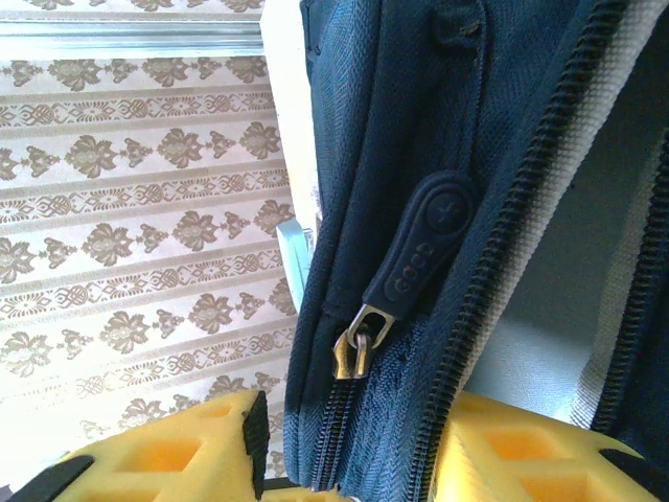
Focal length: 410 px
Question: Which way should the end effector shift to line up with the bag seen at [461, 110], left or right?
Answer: right

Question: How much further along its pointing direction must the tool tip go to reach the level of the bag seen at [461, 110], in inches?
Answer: roughly 0.4 in

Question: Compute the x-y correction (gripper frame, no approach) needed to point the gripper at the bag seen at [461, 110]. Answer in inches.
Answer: 0.9 in right / 2.5 in up

